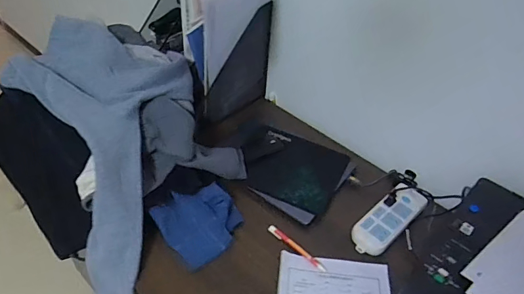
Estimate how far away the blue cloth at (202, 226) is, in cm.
82.8
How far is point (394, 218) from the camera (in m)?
0.843
